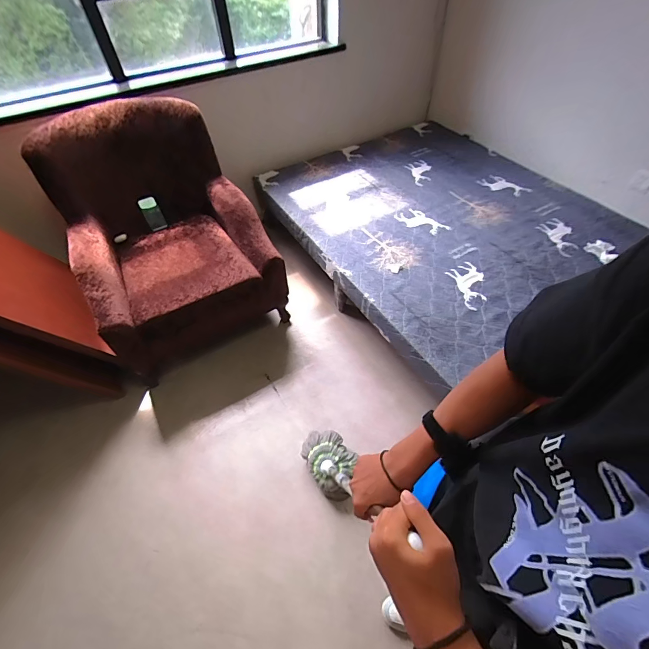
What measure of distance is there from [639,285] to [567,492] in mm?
183

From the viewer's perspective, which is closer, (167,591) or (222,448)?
(167,591)

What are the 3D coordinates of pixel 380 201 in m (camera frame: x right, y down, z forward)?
(0.332, -0.724, 2.077)

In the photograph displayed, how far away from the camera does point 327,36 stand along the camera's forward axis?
2266mm

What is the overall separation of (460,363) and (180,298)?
116.2 cm

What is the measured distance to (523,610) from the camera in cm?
30.0

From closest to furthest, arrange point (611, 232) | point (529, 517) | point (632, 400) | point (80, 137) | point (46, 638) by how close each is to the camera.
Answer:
point (632, 400) → point (529, 517) → point (46, 638) → point (80, 137) → point (611, 232)

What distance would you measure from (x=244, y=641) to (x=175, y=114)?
2064 mm

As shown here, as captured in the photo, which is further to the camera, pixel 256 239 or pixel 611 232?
pixel 611 232

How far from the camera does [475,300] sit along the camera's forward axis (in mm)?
1557

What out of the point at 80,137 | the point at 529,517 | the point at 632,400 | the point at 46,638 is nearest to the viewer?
the point at 632,400

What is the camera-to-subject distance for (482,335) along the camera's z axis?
1.433 meters

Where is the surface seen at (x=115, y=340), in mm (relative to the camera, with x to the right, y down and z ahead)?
(-918, 71, 1545)

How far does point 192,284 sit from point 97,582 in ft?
3.784

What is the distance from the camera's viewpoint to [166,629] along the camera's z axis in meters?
1.149

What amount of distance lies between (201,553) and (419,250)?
1.604 meters

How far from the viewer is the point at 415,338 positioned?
143.4 centimetres

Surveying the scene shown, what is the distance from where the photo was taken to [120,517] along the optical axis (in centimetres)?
139.7

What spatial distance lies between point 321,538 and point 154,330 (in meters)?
1.127

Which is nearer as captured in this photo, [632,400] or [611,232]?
[632,400]

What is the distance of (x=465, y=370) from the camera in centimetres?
132.9

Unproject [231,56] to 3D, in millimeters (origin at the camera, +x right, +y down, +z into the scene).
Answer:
(-523, -1504, 1974)

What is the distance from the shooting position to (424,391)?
1.667 meters
